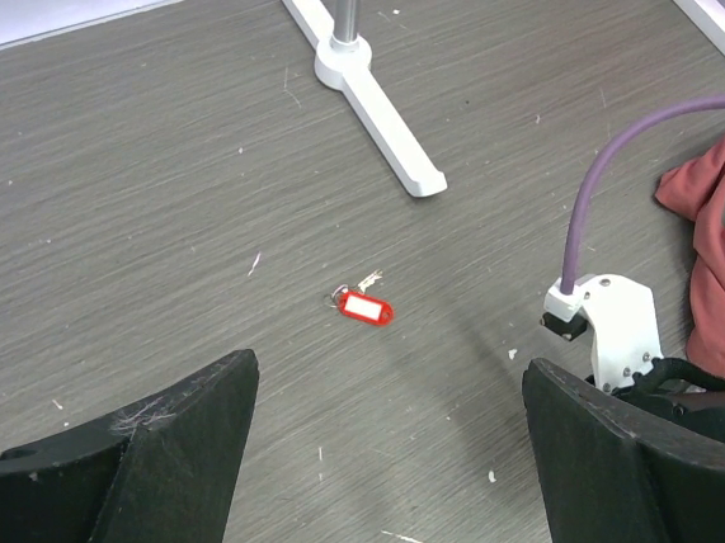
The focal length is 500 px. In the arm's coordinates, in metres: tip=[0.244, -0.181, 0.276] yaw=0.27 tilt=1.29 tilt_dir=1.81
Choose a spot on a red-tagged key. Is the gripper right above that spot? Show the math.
Red-tagged key: at (354, 305)
Going straight down, the gripper lands at: (354, 459)
Error right in the picture ≈ -0.005 m
Error up in the picture ≈ 0.129 m
Picture right, in the arm's axes = (cos(yaw), sin(yaw)) = (cos(0.27), sin(0.27)) = (0.964, 0.267)
Picture up, in the arm's axes = (-sin(yaw), cos(yaw)) = (-0.267, 0.964)
Move = error right * picture right + error up * picture up = -0.005 * (0.964, 0.267) + 0.129 * (-0.267, 0.964) = (-0.039, 0.123) m
Goal = tip + move = (0.244, -0.181) + (-0.039, 0.123) = (0.205, -0.058) m
Distance to move = sqrt((-0.039)^2 + 0.123^2) = 0.129 m
Lined up (within 0.02 m)? 0.129 >= 0.02, so no
